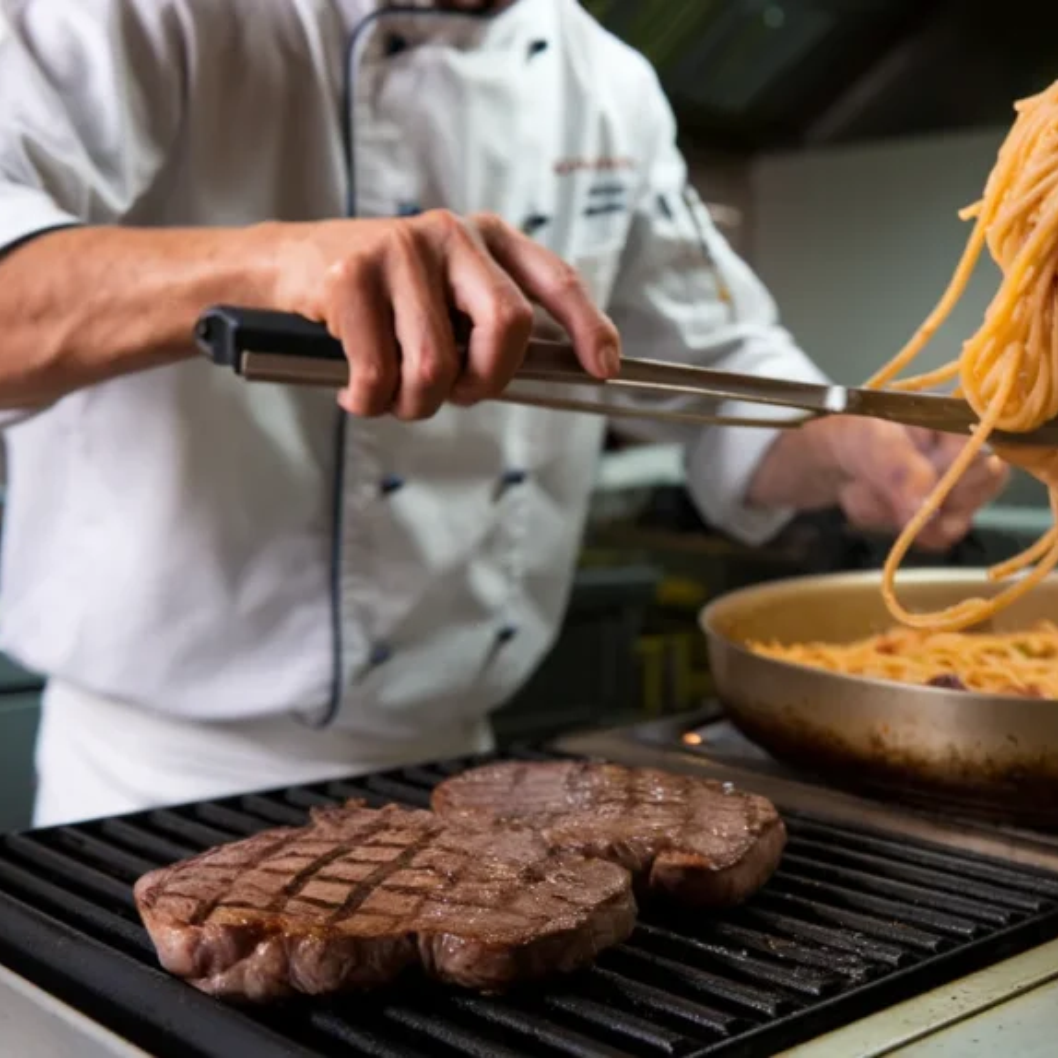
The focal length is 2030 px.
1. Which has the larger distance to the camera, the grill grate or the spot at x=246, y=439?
spot at x=246, y=439
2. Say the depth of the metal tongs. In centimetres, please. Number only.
77.9
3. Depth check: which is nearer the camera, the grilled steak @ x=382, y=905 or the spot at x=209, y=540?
grilled steak @ x=382, y=905
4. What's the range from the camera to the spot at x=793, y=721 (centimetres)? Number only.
93.1
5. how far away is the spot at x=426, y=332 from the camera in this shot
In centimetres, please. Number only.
75.5
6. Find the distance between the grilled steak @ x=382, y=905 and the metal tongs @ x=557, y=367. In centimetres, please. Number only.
21.2
